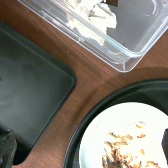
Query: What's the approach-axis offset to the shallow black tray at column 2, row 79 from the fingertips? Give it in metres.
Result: 0.193
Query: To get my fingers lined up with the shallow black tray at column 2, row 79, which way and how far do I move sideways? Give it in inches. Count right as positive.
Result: -6.7
